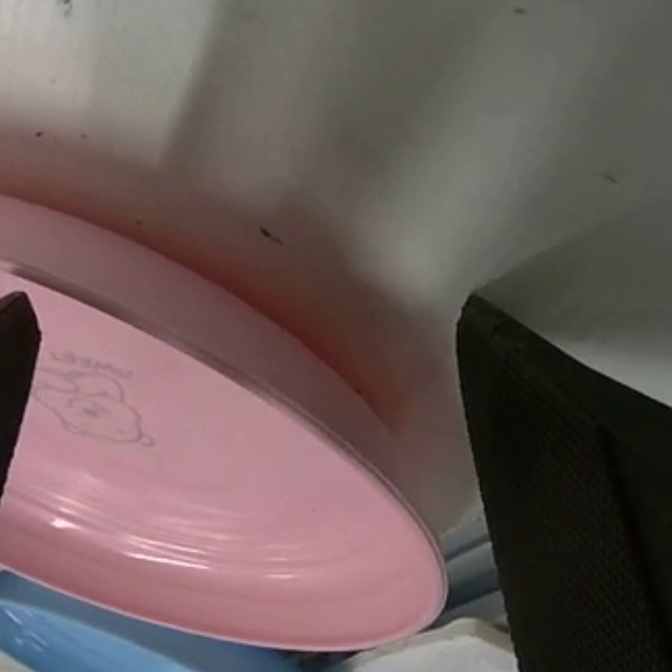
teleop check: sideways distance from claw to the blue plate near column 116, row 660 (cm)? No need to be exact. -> 8 centimeters left, roughly.
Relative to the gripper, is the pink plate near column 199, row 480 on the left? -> Yes
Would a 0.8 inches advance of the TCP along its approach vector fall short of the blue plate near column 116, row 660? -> No
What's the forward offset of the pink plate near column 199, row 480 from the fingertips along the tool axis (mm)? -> 8 millimeters in the pointing direction.
